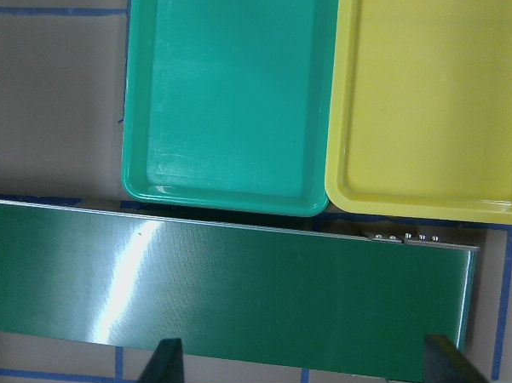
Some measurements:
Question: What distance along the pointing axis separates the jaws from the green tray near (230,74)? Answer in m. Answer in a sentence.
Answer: Projected onto the approach axis, the distance from the fingertips to the green tray near (230,74) comes to 0.34 m.

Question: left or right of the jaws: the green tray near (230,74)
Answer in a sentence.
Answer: To bring the tool in line with the green tray near (230,74), nudge it left.

